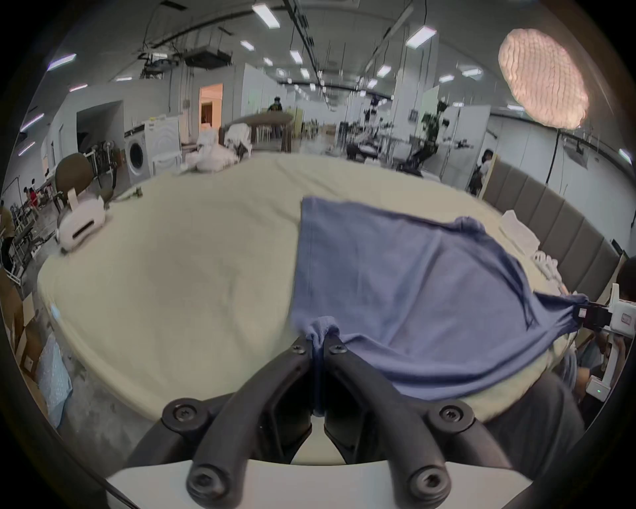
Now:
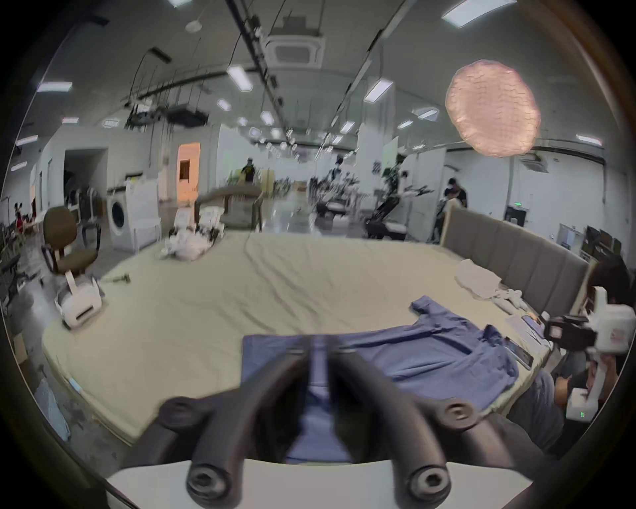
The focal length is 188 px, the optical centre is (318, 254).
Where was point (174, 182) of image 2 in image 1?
[196, 125]
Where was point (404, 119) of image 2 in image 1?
[445, 72]
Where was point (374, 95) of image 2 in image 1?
[416, 41]
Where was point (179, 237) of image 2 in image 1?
[201, 152]
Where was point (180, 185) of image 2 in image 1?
[202, 126]
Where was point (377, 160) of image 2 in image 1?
[415, 109]
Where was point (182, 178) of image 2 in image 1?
[204, 121]
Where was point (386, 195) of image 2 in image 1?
[423, 141]
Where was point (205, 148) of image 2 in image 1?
[228, 89]
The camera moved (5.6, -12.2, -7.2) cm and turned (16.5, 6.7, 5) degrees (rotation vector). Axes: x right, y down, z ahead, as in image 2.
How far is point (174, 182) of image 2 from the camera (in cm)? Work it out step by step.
Match in image 1: (196, 125)
Lens distortion: too large to triangulate
Depth ≈ 552.6 cm
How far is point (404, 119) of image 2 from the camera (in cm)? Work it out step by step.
Match in image 1: (445, 72)
Lens distortion: too large to triangulate
Depth ≈ 619.0 cm
